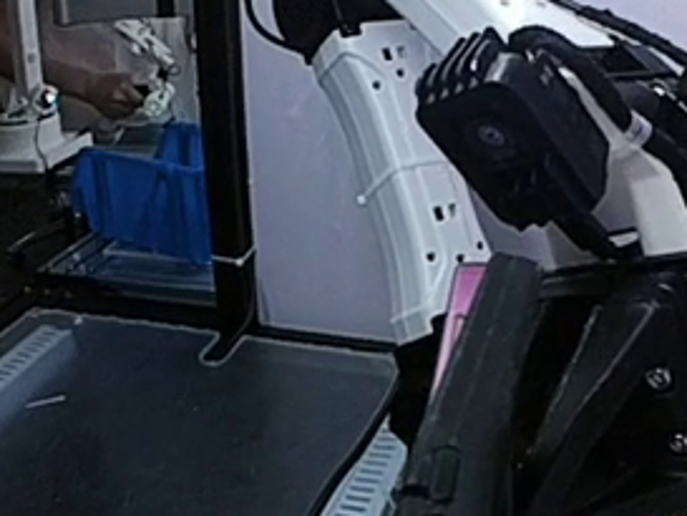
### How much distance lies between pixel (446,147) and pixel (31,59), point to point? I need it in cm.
113.6 cm

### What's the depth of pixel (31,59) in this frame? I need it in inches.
48.0 in

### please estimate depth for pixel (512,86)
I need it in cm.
20.6 cm

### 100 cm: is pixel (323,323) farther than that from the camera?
nope

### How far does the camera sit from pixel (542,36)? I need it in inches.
8.6 in

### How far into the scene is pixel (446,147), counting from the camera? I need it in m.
0.233 m

